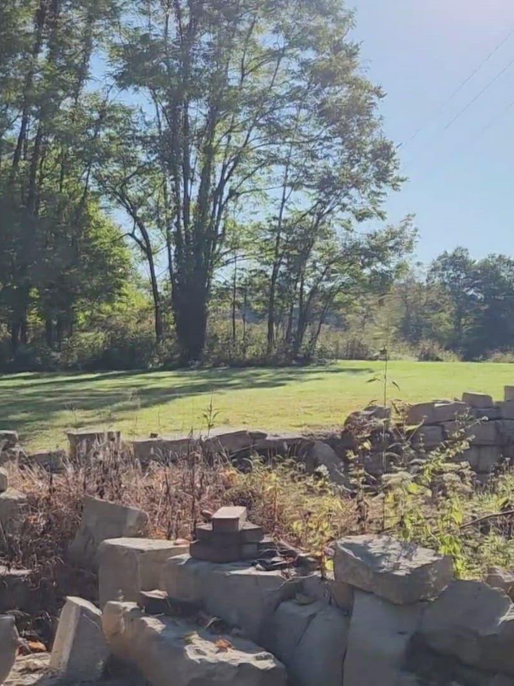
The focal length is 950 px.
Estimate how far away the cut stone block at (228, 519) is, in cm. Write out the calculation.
Endpoints: (210, 519), (246, 519)
Physical size ≈ 16.2 cm
Size in pixels = 246 - 210 = 36 px
Distance from the camera = focal length × physical size / size in pixels = 950 × 16.2 / 36 = 427.5 cm
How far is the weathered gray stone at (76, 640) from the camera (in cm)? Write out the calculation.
Endpoints: (76, 596), (76, 684)
Physical size ≈ 37.0 cm
Size in pixels = 684 - 596 = 88 px
Distance from the camera = focal length × physical size / size in pixels = 950 × 37.0 / 88 = 399.4 cm
